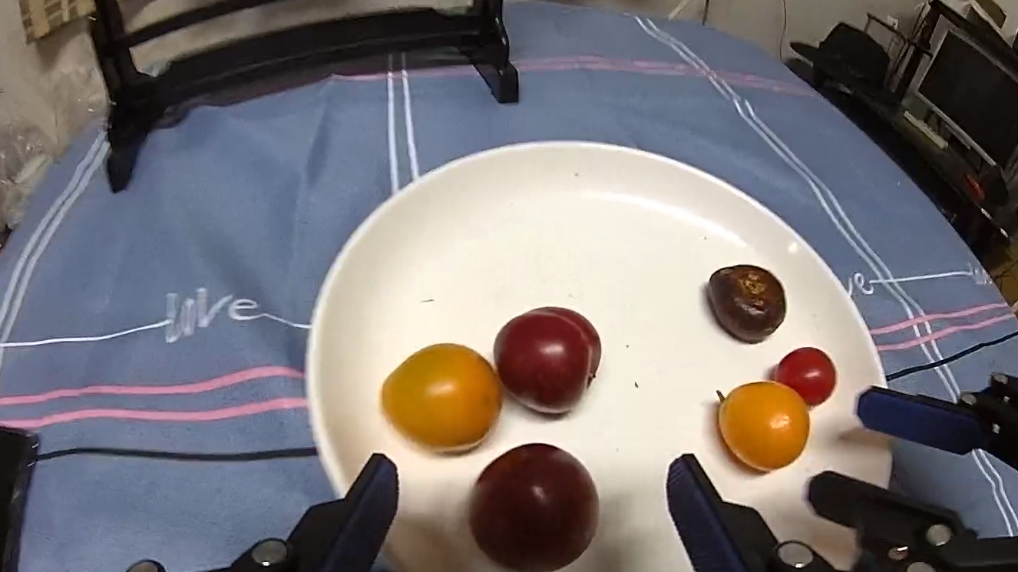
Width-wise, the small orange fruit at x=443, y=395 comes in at 3.8 cm.
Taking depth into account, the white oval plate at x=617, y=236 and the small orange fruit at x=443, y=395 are 14.3 cm apart.
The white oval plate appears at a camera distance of 24.8 cm.
